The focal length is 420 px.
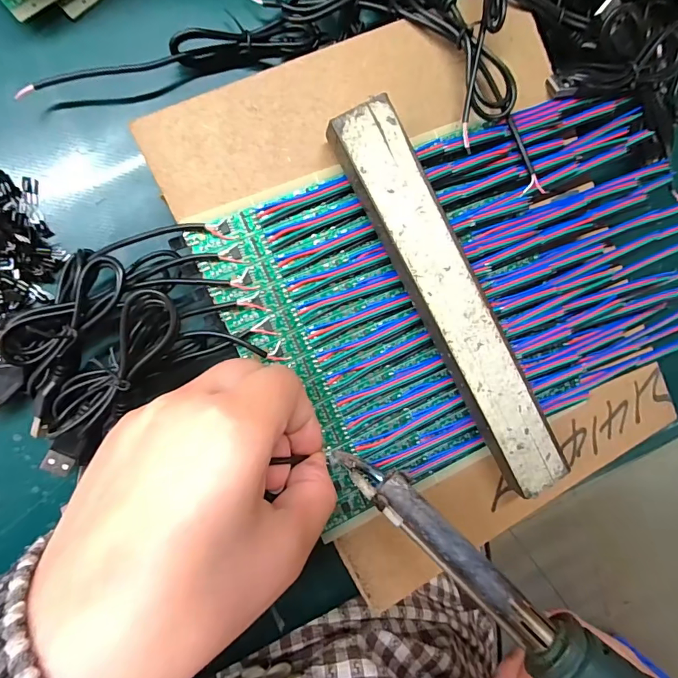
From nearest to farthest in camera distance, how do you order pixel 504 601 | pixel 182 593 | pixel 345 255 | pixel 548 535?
pixel 182 593, pixel 504 601, pixel 345 255, pixel 548 535

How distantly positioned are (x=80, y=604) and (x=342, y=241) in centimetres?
16.2

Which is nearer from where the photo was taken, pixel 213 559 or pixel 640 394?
pixel 213 559

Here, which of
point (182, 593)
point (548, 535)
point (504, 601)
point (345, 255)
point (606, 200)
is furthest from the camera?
point (548, 535)

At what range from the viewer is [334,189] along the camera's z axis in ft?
0.654

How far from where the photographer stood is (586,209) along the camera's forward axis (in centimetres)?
22.2

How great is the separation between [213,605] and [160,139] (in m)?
0.179

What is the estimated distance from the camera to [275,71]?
0.193 meters

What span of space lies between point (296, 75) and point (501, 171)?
109 mm

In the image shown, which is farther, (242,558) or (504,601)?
(504,601)

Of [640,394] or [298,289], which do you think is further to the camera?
[640,394]

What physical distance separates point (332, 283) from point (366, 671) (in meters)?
0.199

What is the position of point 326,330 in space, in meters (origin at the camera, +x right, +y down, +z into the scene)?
(-0.006, -0.004, 0.203)

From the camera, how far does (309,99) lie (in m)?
0.197

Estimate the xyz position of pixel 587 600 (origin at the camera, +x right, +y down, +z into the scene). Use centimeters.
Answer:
(80.5, 84.5, 137.4)

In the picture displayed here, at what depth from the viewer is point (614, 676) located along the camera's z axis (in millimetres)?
152

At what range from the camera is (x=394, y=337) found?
0.211 meters

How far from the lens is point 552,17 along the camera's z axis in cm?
22.5

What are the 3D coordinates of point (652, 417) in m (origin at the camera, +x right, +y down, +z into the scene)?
(0.185, 0.046, 0.250)

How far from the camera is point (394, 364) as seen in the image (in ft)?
0.694

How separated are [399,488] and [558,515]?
1.435m

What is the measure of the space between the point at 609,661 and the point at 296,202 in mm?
219

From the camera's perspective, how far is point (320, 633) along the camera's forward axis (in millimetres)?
259
